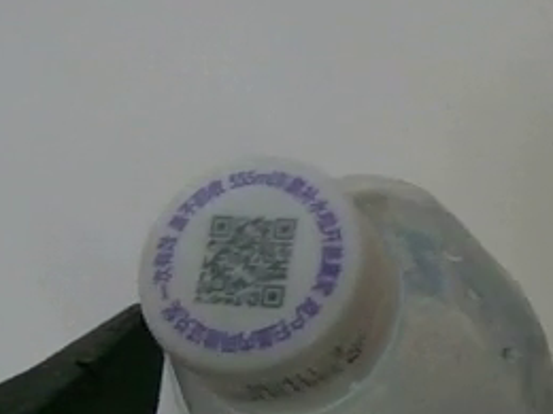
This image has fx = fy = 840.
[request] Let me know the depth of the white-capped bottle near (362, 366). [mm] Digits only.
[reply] 111
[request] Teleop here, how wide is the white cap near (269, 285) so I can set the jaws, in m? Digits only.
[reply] 0.031
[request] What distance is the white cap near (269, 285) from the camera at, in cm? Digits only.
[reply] 10.0
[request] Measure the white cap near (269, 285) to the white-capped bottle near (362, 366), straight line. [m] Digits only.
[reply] 0.019
